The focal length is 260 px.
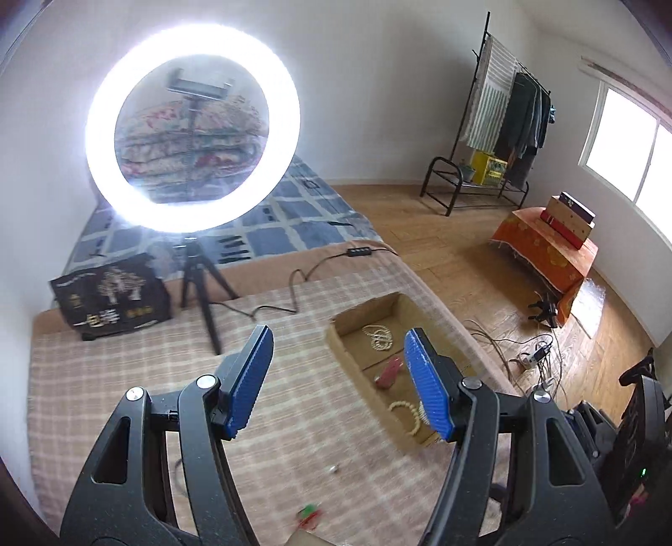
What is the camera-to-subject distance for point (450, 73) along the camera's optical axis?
61.08 inches

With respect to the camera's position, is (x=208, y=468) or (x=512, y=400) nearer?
(x=208, y=468)

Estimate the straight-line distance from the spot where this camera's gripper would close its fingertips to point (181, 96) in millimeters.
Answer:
267

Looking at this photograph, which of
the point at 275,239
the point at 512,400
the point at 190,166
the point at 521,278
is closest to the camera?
the point at 512,400

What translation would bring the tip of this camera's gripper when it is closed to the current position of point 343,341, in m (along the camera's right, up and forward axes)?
(0.013, -0.104, 0.325)

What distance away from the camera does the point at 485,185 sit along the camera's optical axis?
75.45 inches

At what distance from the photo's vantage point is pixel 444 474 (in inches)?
10.90

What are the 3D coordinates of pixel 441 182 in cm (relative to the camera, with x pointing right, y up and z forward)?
(99.3, 78.0, 223.6)

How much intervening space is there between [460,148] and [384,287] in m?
1.954

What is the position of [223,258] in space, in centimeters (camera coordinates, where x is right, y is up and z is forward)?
(-28.2, 1.7, 60.4)

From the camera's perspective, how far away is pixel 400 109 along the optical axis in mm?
1651

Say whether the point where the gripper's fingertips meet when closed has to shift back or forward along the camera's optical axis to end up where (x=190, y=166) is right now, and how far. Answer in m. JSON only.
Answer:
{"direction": "forward", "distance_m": 0.127}

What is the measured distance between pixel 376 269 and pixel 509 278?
1169mm

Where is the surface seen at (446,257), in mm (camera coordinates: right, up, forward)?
(615, 42, 1370)

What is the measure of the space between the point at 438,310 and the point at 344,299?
21.5 cm

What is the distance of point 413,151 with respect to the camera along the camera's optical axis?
1.965 metres

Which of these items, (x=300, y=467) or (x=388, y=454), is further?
(x=388, y=454)

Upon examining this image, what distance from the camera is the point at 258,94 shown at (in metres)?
0.222

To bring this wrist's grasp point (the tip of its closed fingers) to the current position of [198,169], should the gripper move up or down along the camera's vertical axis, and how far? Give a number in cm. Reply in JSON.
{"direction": "up", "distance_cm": 15.0}

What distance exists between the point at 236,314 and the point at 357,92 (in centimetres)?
161.2

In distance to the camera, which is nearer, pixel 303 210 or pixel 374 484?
pixel 374 484

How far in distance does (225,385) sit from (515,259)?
192.6 cm

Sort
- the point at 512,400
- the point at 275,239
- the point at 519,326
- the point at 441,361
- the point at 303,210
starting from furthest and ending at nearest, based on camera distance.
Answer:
the point at 519,326 → the point at 303,210 → the point at 275,239 → the point at 441,361 → the point at 512,400

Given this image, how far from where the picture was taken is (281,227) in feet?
2.453

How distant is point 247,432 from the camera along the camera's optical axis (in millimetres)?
303

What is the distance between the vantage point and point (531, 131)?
148.4 centimetres

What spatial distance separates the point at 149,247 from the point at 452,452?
83.0 cm
